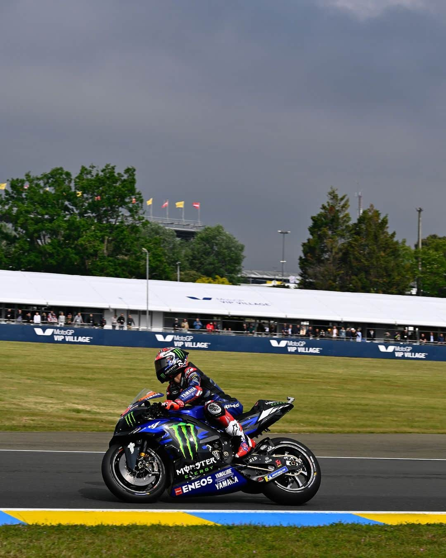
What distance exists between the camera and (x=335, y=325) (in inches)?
2311

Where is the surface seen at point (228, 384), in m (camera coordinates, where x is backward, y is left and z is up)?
(-26.84, -0.20, -3.80)

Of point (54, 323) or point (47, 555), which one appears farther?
point (54, 323)

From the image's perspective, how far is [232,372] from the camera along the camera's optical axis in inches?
1233

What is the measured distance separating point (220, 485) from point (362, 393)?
760 inches

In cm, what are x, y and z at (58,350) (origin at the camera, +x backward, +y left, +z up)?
(-3650, 806, -349)

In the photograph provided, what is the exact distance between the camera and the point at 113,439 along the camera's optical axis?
784cm

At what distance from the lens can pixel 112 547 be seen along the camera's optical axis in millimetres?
6000

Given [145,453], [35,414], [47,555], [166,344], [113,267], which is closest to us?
[47,555]

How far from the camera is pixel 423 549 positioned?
6359mm

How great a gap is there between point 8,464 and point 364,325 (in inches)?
2062

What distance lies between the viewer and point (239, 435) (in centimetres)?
815

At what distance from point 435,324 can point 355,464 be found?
51.3 metres

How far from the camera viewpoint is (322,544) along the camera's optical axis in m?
6.39

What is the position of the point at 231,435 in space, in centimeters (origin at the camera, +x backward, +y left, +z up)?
(-814, -9, -171)

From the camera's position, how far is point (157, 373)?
327 inches

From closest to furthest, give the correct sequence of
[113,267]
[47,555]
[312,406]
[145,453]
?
[47,555]
[145,453]
[312,406]
[113,267]

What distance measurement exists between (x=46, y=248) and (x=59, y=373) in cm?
5205

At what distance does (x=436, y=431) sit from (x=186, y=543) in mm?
12789

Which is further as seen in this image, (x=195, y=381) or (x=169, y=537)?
(x=195, y=381)

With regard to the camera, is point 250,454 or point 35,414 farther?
point 35,414

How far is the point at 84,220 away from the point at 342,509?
7326 cm

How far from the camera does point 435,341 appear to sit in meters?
56.8
